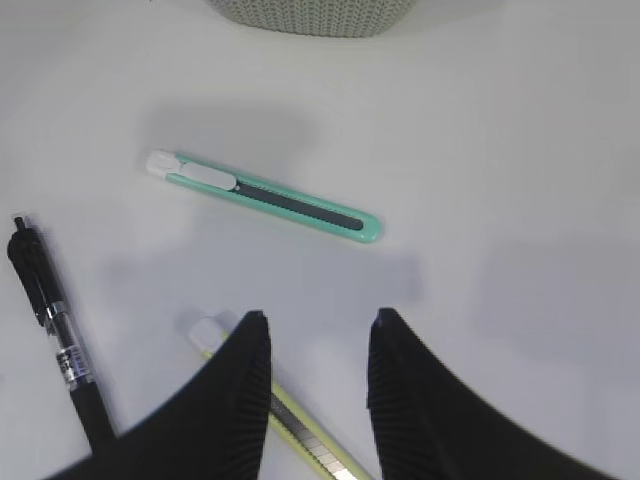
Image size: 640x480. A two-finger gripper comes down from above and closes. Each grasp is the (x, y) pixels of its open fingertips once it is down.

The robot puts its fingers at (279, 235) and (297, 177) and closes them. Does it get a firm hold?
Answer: Yes

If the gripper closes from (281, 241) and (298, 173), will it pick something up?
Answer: Yes

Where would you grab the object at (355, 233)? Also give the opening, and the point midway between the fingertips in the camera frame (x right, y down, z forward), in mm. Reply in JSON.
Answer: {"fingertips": [[252, 230], [276, 166]], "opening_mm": 38, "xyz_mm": [-31, -12, 265]}

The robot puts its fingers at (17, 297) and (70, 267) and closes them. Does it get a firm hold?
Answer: Yes

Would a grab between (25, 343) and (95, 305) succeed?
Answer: Yes

